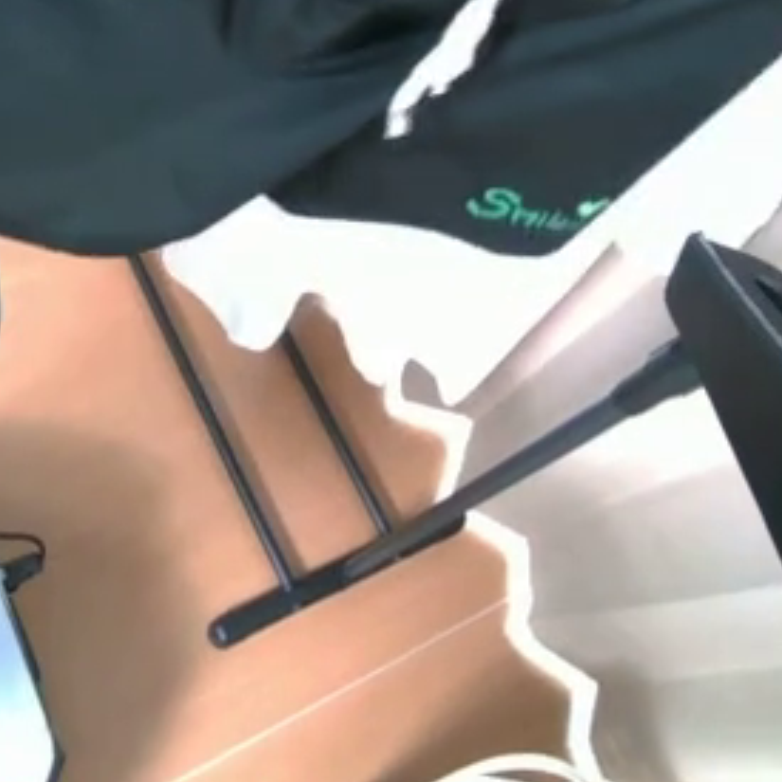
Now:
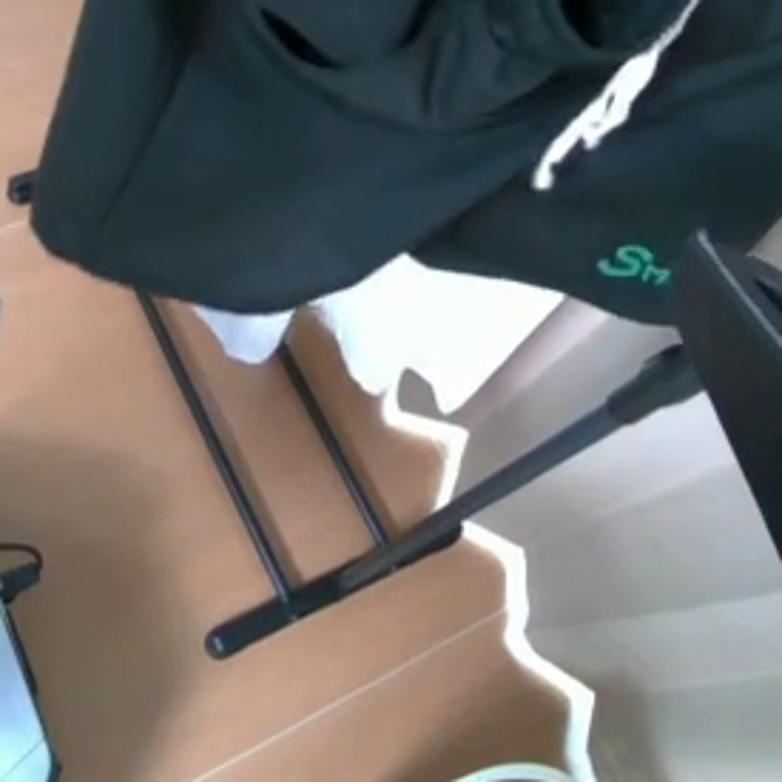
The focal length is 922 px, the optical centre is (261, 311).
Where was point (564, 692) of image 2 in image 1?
[565, 682]
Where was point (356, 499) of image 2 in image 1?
[360, 488]
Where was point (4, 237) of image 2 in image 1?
hidden
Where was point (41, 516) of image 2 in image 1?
[44, 504]
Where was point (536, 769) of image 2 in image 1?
[539, 759]
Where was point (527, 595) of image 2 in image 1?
[531, 585]
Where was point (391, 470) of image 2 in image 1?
[395, 460]
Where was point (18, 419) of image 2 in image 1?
[22, 407]
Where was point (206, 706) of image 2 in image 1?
[209, 695]
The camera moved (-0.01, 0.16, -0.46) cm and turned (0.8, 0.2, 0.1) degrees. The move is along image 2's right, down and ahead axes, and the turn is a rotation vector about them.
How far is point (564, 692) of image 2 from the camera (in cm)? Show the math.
Match in image 1: (565, 682)
Lens distortion: small
Without the rotation = (565, 682) rotated by (-0.8, -0.2, -0.1) degrees = (564, 696)
Disparity in y = 696 − 692 = 4 px, too small to triangulate
Depth ≈ 127.0 cm
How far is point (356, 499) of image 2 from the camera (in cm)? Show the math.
Match in image 1: (360, 488)
Lens distortion: small
Without the rotation = (360, 488) rotated by (-0.8, -0.2, -0.1) degrees = (357, 501)
Disparity in y = 501 − 499 = 2 px, too small to triangulate
Depth ≈ 130.8 cm
